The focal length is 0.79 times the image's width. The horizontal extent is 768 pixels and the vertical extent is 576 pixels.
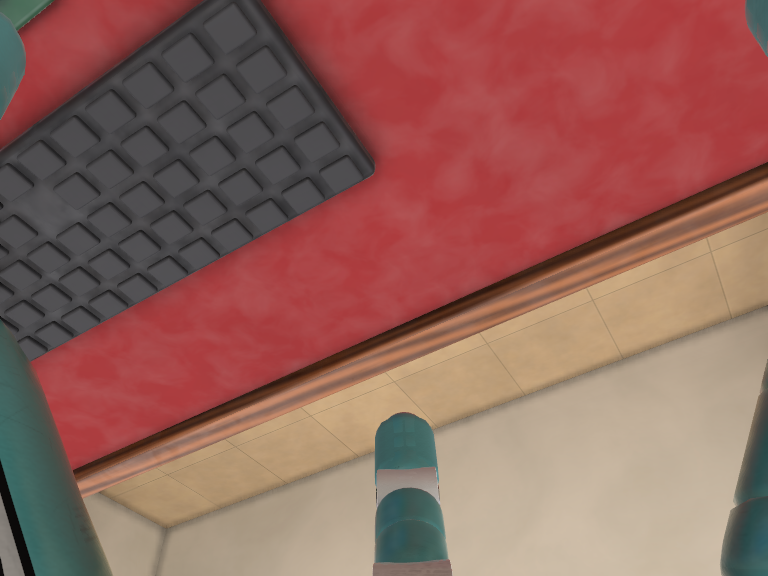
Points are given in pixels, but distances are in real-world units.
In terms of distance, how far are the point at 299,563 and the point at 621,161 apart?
1910mm

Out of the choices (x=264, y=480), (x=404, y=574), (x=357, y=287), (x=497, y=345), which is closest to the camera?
(x=404, y=574)

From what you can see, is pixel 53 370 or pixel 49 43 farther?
pixel 53 370

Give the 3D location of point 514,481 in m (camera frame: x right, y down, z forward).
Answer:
(0.397, 0.588, 1.867)

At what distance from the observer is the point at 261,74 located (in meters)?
0.50

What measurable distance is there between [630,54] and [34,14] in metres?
0.49

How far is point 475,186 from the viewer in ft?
2.01

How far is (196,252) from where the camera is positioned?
62.0cm

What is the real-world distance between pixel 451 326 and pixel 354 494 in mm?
1605

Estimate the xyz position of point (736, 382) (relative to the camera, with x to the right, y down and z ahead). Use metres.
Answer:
(0.977, 0.262, 1.702)

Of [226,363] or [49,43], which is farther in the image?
[226,363]

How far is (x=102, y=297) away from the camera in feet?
2.15

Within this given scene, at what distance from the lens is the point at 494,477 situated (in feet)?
6.27

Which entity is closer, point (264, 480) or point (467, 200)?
point (467, 200)

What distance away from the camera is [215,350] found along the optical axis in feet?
2.50

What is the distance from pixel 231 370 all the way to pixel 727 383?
1.49 meters

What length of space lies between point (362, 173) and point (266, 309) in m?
0.23

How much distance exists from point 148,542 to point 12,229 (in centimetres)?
224.4

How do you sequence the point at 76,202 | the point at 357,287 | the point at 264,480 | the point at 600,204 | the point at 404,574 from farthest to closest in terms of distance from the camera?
the point at 264,480 > the point at 357,287 > the point at 600,204 > the point at 76,202 > the point at 404,574

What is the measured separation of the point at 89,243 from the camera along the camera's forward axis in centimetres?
60.7

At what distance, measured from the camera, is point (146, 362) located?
77.3 centimetres

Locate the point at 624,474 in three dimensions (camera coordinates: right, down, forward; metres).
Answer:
(0.667, 0.518, 1.704)

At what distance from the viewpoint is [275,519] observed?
228.4cm
